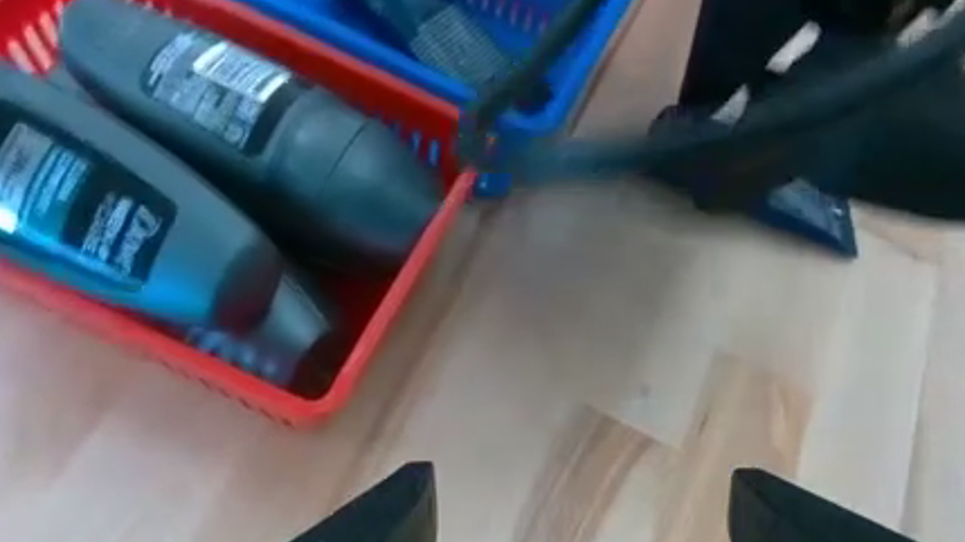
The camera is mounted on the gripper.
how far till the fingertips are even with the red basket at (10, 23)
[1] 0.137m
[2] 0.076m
1
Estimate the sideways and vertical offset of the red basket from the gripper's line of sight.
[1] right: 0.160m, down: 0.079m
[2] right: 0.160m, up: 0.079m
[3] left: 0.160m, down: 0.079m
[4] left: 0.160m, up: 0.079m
4
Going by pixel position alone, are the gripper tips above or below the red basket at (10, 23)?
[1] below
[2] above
1
